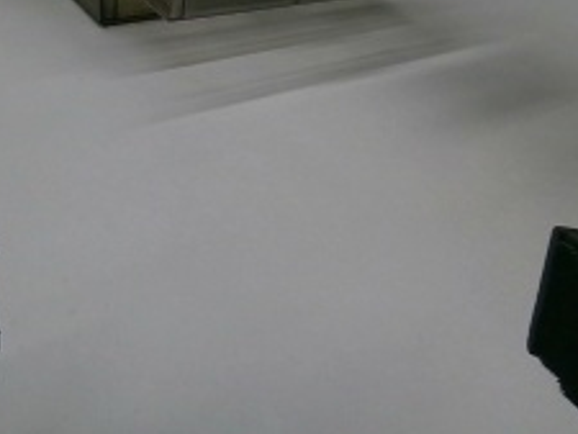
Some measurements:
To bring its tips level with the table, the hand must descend 6.9 cm.
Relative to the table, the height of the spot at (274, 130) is 0.0 cm.
